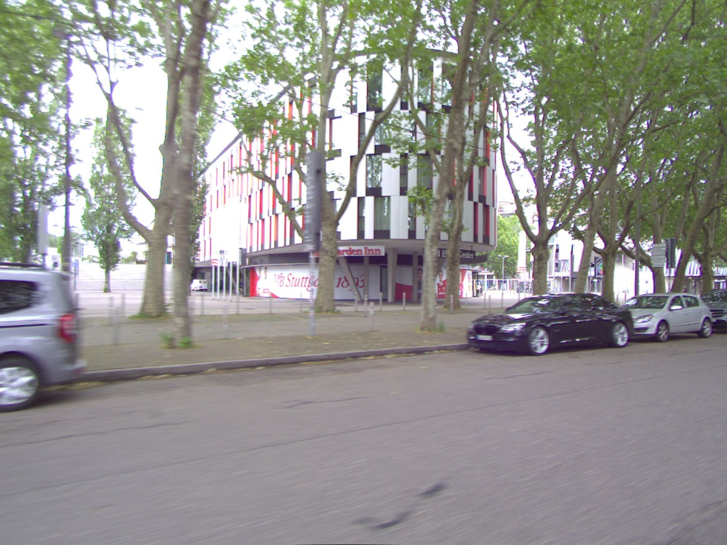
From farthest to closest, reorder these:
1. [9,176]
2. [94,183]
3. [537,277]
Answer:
[94,183] > [9,176] > [537,277]

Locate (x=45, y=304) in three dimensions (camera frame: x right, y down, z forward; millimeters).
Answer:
(-4222, 414, 5798)

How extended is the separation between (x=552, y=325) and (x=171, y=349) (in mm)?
8736

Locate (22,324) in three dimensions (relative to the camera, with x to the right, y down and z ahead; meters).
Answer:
(-4.38, 0.64, 5.59)

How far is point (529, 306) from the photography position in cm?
1306

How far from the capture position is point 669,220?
4083cm

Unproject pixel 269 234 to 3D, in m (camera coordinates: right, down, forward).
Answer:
(-9.04, -3.49, 42.57)

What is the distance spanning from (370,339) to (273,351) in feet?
9.09

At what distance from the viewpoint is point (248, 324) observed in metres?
13.8

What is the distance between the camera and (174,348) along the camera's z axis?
9.33 m

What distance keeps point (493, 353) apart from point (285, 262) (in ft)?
118

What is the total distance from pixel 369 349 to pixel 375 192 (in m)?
23.4

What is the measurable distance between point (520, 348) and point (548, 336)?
72 centimetres

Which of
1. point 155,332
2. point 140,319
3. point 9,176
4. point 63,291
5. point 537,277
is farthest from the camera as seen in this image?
point 9,176

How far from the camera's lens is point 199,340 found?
10.3m

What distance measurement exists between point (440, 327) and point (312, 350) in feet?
17.4

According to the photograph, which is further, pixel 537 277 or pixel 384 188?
pixel 384 188

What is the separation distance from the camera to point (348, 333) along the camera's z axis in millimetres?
12409

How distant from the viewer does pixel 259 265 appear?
4851 centimetres

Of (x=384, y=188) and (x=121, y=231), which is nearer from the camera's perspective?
(x=384, y=188)

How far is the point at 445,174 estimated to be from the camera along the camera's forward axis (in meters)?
13.4

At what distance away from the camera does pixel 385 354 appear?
10.3 m
